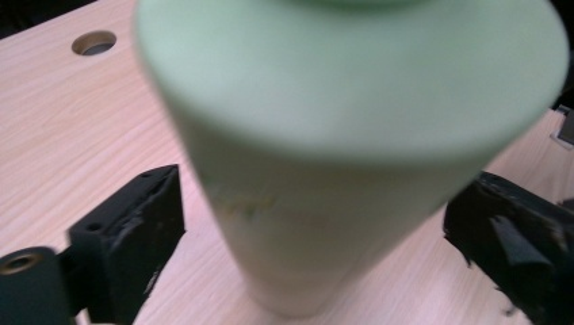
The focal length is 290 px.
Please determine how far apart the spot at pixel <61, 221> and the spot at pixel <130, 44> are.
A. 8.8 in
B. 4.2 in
A
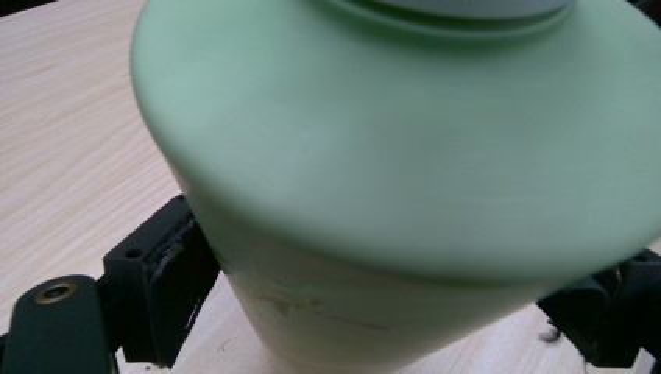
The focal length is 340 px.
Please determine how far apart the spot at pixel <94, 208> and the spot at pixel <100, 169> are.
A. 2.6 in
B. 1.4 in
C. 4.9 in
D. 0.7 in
B
